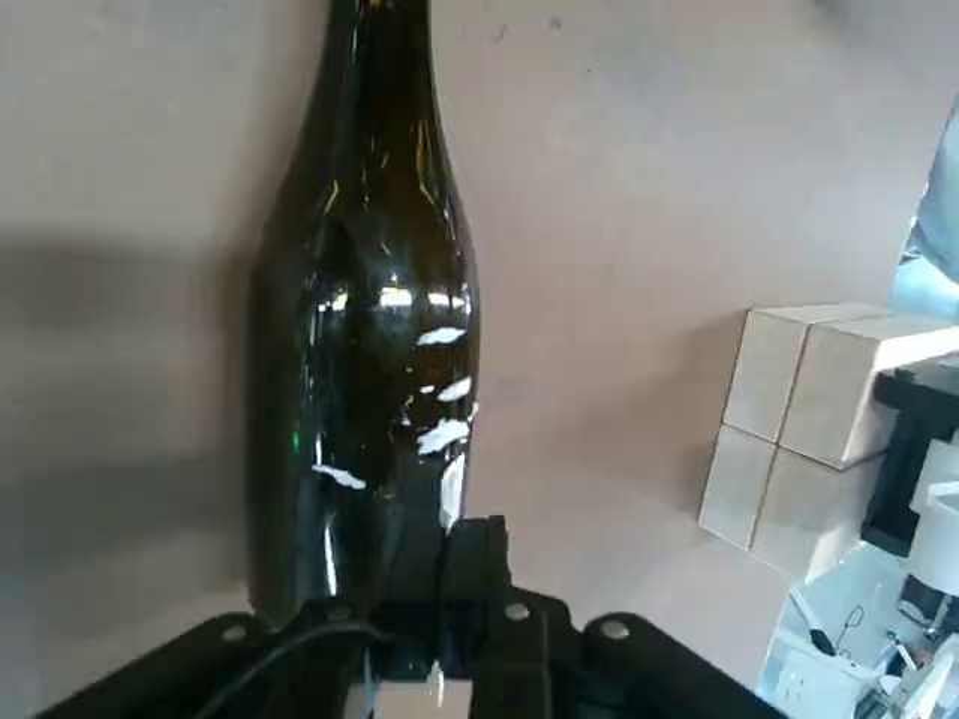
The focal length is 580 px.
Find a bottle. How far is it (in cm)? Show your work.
Location: (364, 318)
Edges: (249, 310), (478, 314)
Size in the image = √((478 − 249)² + (314 − 310)²) = 229 px
Real size ≈ 7.6 cm
Depth = focal length × real size / size in the image = 580 × 7.6 / 229 = 19.2 cm
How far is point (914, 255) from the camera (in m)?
1.327
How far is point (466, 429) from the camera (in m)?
0.209
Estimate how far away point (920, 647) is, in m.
5.253
